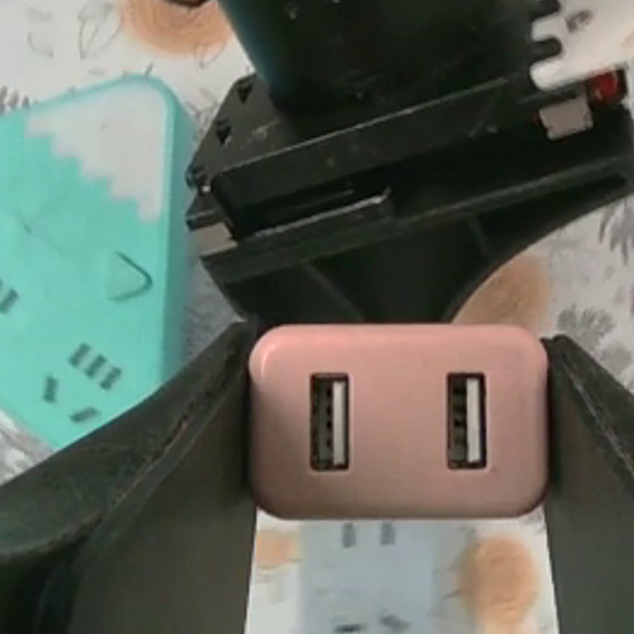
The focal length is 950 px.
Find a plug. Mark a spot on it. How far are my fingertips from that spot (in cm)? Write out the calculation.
Where the fingertips would meet: at (405, 353), depth ≈ 14.9 cm
Plug: at (415, 422), depth ≈ 12.0 cm
Ahead = object depth − fingertip depth = 12.0 − 14.9 = -2.9 cm
Right of the fingertips ≈ 0.2 cm
Down from the fingertips ≈ 0.5 cm
Distance = √(ahead² + right² + down²) = √((-2.9)² + 0.2² + 0.5²) = 2.9 cm
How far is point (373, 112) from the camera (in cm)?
19.6
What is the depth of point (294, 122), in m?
0.207
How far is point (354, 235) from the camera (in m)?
0.208
